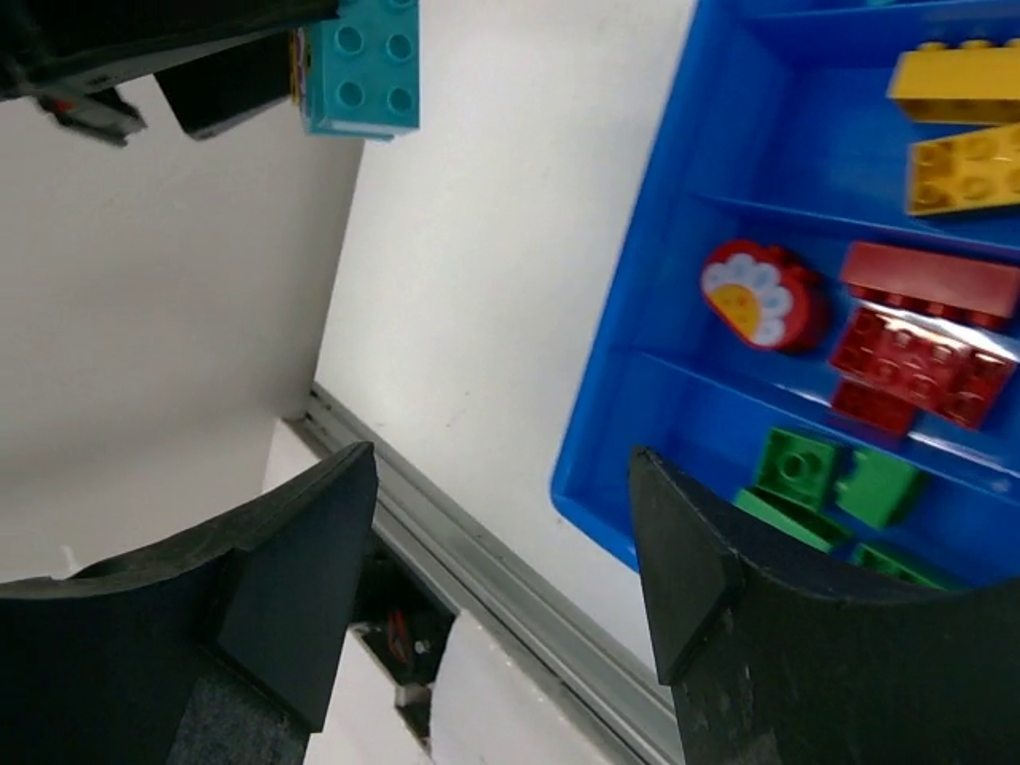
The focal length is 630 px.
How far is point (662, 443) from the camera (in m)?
0.37
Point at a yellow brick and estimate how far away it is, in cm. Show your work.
Pixel: (968, 171)
Edges: (959, 135), (968, 209)
Size in pixels = √((968 - 959)² + (209 - 135)²) = 75 px
True size ≈ 3.2 cm
Distance from the camera = focal length × true size / size in pixels = 630 × 3.2 / 75 = 26.9 cm
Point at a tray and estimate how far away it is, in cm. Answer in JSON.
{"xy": [781, 150], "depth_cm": 32.8}
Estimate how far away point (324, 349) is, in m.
0.71
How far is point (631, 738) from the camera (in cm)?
39.3
